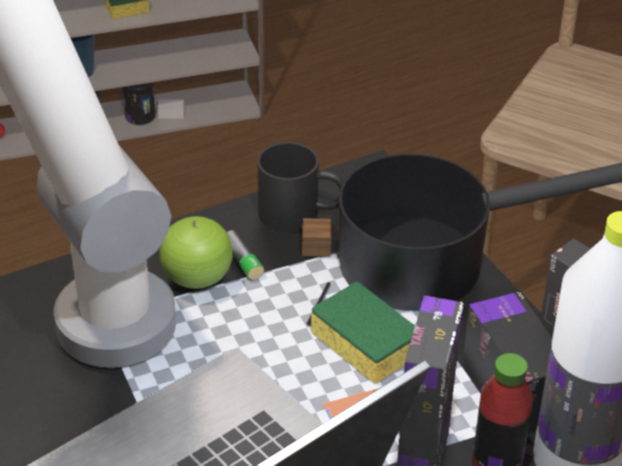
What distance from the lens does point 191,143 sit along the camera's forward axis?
3.393m

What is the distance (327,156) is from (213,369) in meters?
1.894

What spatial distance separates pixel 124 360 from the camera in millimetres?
1505

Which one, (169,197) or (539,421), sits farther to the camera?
(169,197)

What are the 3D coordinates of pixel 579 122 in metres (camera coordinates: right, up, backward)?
(0.513, 0.211, -2.692)

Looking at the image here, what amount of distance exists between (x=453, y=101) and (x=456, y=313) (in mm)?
2265

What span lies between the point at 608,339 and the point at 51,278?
0.673 meters

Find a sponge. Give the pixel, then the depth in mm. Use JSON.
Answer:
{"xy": [363, 331], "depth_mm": 1507}

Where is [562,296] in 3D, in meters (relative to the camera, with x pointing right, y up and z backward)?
(0.228, -0.058, -1.278)

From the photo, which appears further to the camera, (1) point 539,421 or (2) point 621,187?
(2) point 621,187

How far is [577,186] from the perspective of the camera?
1.591m

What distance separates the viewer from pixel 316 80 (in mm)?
3602

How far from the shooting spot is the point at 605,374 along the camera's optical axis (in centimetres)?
128.5

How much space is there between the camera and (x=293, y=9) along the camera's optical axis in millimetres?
3860

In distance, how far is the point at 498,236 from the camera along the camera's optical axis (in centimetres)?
314.3

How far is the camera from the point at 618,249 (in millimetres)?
1226

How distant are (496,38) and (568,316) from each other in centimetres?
257.1

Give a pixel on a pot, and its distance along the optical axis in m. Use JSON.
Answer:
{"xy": [430, 217], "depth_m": 1.701}

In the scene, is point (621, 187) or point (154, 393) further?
point (621, 187)
